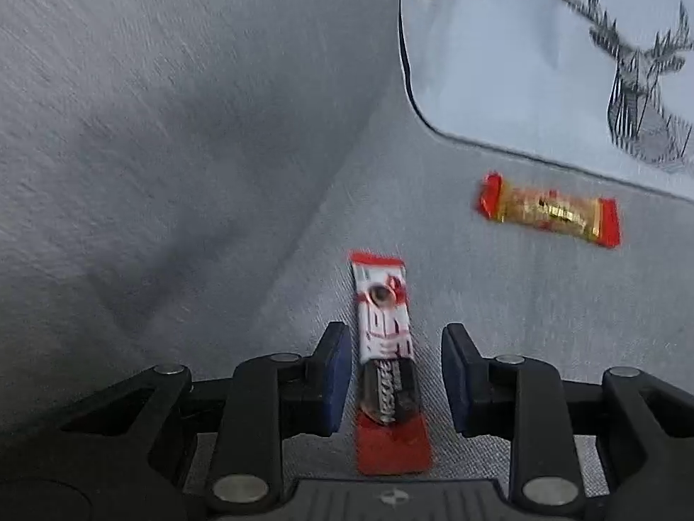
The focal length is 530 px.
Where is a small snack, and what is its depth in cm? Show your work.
Location: (592, 218)
Opposite edges: (480, 192), (619, 225)
Size in pixels = √((619 − 480)² + (225 − 192)²) = 143 px
True size ≈ 7.3 cm
Depth = focal length × true size ÷ size in pixels = 530 × 7.3 ÷ 143 = 27.1 cm
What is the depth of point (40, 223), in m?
0.08
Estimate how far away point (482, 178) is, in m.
0.28
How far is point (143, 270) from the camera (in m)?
0.11
